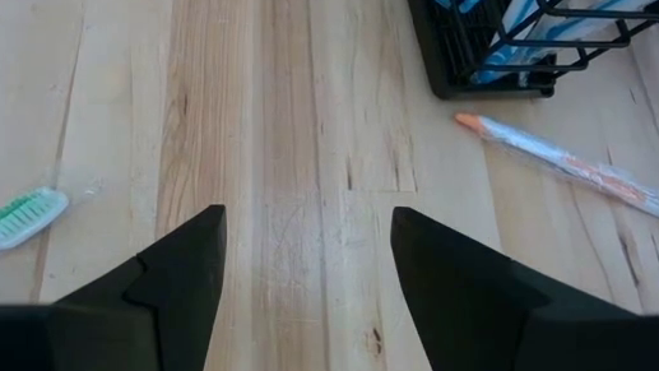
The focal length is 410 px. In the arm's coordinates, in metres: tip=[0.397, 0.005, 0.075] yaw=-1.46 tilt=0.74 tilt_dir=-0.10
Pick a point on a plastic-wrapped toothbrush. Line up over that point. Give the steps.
Plastic-wrapped toothbrush: pixel (657, 202)
Where the gripper would land: (256, 257)
Gap right in the picture ≈ 0.239 m
Gap up in the picture ≈ 0.038 m
Picture right, in the arm's axes = (cos(yaw), sin(yaw)) = (cos(-1.46), sin(-1.46)) = (0.111, -0.994)
Picture up, in the arm's axes = (-sin(yaw), cos(yaw)) = (0.994, 0.111)
Move = gap right × picture right + gap up × picture up = 0.239 × (0.111, -0.994) + 0.038 × (0.994, 0.111) = (0.064, -0.233) m
New position = tip + move = (0.397, 0.005) + (0.064, -0.233) = (0.461, -0.228) m
Distance to move = √(0.064² + (-0.233)²) = 0.242 m
Lined up before the move (within 0.02 m)? 0.242 ≥ 0.02, so no
